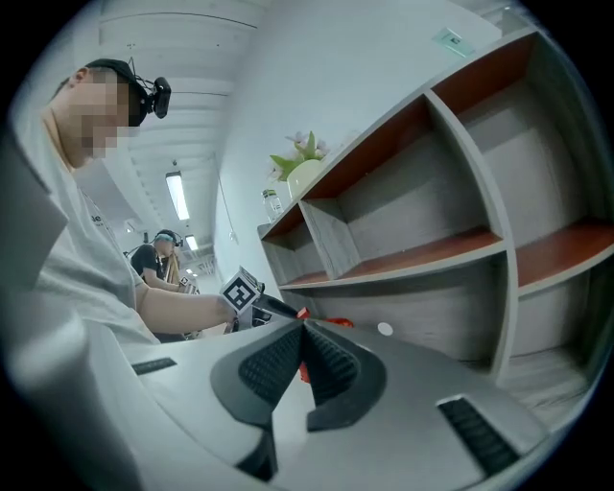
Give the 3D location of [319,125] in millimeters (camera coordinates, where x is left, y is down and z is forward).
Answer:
(-41, -375, 379)

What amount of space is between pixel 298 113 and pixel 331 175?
379mm

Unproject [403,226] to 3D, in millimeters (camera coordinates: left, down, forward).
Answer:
(-220, -40, 293)

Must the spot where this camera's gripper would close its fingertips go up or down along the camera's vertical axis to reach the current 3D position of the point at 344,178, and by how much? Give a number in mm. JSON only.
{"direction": "up", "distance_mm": 204}

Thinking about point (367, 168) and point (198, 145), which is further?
point (198, 145)

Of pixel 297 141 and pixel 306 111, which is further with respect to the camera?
pixel 306 111

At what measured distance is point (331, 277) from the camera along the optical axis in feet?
1.057

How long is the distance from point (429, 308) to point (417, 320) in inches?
2.07

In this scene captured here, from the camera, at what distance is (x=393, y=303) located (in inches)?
13.63

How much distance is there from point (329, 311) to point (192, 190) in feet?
9.005

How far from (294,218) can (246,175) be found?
0.688 metres

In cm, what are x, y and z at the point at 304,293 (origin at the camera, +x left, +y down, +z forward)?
(1.0, 21.7, 61.0)

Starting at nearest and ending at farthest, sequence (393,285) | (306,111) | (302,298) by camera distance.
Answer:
1. (393,285)
2. (306,111)
3. (302,298)

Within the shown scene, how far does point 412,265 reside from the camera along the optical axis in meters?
0.191

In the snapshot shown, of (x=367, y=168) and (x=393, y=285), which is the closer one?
(x=367, y=168)

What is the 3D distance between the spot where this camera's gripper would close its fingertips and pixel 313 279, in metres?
0.335

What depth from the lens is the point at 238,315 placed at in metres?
0.267

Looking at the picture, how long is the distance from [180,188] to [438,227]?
2.307 meters

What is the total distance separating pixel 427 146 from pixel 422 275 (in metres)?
0.280

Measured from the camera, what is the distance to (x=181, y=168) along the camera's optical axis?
4.961 feet

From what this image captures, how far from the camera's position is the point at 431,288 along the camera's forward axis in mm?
265

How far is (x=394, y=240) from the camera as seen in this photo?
1.034 feet

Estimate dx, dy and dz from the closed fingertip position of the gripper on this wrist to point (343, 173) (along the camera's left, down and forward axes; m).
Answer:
(-0.085, -0.204, 0.177)

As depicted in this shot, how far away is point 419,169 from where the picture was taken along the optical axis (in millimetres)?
235

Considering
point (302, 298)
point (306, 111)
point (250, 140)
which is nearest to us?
point (306, 111)

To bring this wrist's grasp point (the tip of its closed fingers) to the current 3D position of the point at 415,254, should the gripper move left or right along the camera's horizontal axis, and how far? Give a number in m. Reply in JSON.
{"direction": "right", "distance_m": 0.208}

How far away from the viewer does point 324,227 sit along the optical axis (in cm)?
35.4
